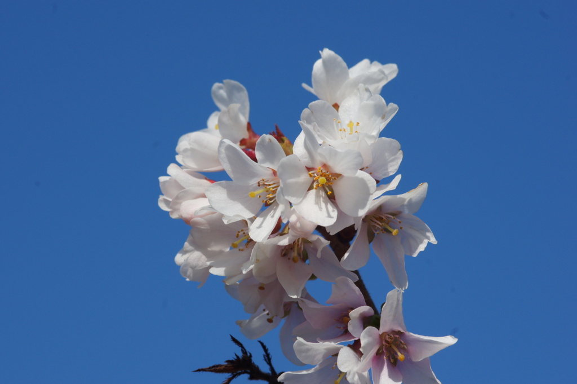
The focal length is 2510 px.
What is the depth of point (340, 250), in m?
0.934
